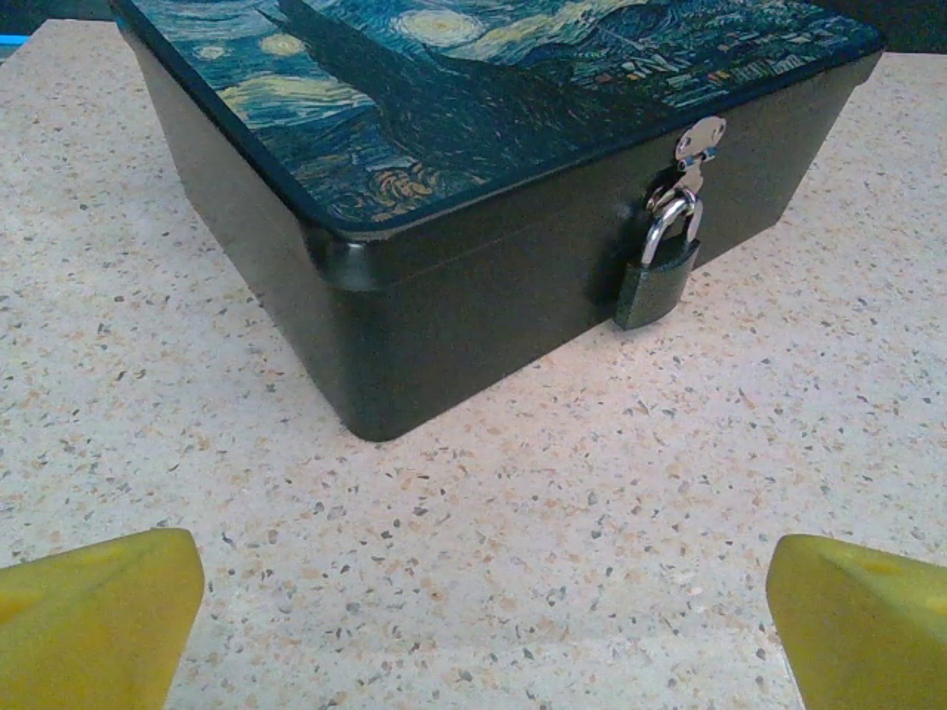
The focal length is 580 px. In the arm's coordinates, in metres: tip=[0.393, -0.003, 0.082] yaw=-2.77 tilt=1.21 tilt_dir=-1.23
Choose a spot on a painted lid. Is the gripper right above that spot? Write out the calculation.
Painted lid: at (392, 111)
Spot straight below the gripper: (457, 675)
Error right in the image ≈ -0.027 m
Error up in the image ≈ 0.119 m
Image right, in the arm's axes = (cos(yaw), sin(yaw)) = (cos(-2.77), sin(-2.77)) = (-0.932, -0.363)
Image up, in the arm's axes = (-sin(yaw), cos(yaw)) = (0.363, -0.932)
Move = error right × image right + error up × image up = -0.027 × (-0.932, -0.363) + 0.119 × (0.363, -0.932) = (0.068, -0.101) m
New position = tip + move = (0.393, -0.003) + (0.068, -0.101) = (0.461, -0.104) m
Length of the move = √(0.068² + (-0.101)²) = 0.122 m
Lined up (within 0.02 m)? 0.122 ≥ 0.02, so no
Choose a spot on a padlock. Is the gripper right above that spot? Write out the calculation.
Padlock: at (653, 287)
Spot straight below the gripper: (457, 675)
Error right in the image ≈ 0.065 m
Error up in the image ≈ 0.120 m
Image right, in the arm's axes = (cos(yaw), sin(yaw)) = (cos(-2.77), sin(-2.77)) = (-0.932, -0.363)
Image up, in the arm's axes = (-sin(yaw), cos(yaw)) = (0.363, -0.932)
Move = error right × image right + error up × image up = 0.065 × (-0.932, -0.363) + 0.120 × (0.363, -0.932) = (-0.017, -0.135) m
New position = tip + move = (0.393, -0.003) + (-0.017, -0.135) = (0.376, -0.138) m
Length of the move = √((-0.017)² + (-0.135)²) = 0.136 m
Lined up (within 0.02 m)? 0.136 ≥ 0.02, so no
